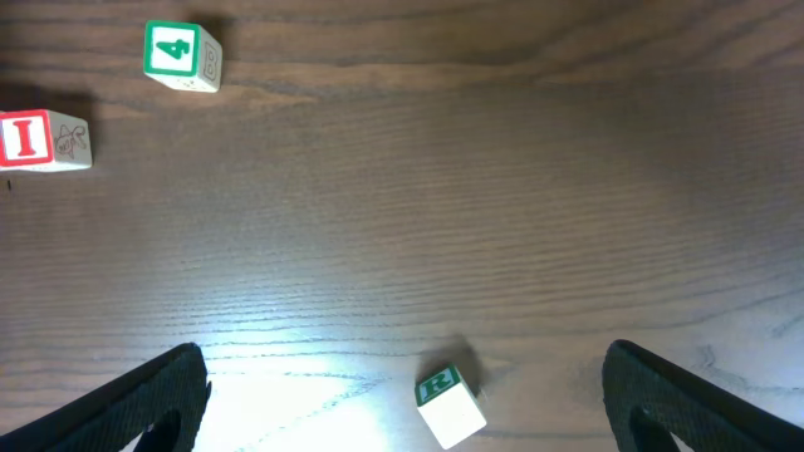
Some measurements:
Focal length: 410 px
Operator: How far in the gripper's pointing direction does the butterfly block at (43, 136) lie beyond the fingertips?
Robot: About 148 millimeters
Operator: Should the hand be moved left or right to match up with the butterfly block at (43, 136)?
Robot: Left
